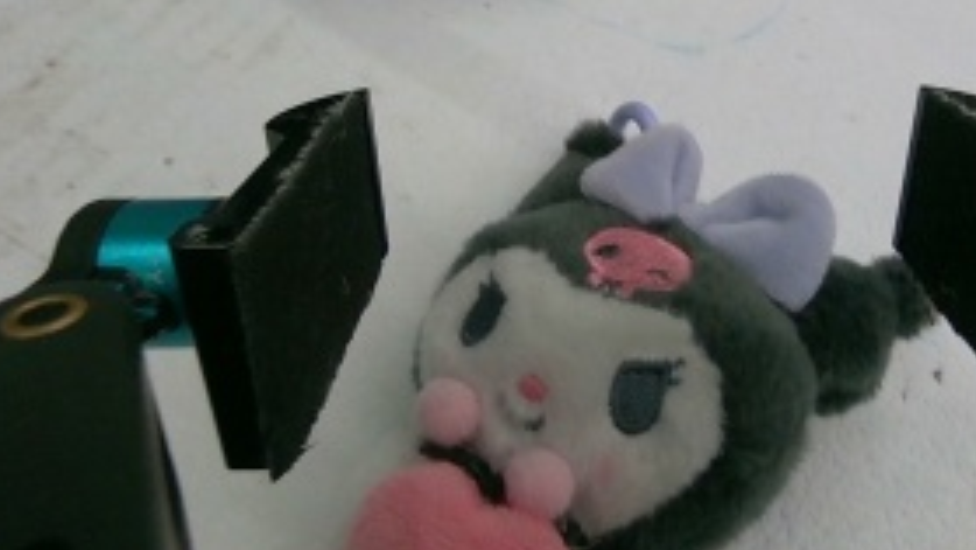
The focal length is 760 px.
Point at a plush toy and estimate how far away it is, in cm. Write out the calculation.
Position in the image: (627, 373)
Edges: (453, 271), (738, 530)
Apparent size = sqrt((738 - 453)^2 + (530 - 271)^2) = 385 px
Actual size: about 6.1 cm
Depth = focal length * actual size / apparent size = 760 * 6.1 / 385 = 12.0 cm
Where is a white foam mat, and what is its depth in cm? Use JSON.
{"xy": [103, 57], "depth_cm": 20.3}
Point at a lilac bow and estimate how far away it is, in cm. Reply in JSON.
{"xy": [715, 208], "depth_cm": 14.2}
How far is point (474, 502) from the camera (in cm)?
10.9
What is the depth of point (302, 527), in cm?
14.4
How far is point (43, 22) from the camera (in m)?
0.208
